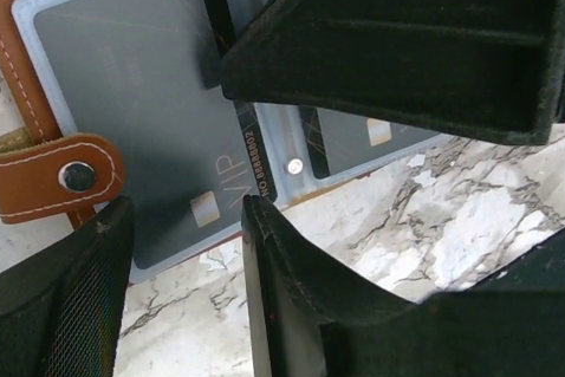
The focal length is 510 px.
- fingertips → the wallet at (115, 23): 5.6 centimeters
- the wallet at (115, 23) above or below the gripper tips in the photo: above
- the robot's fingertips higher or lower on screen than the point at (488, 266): higher
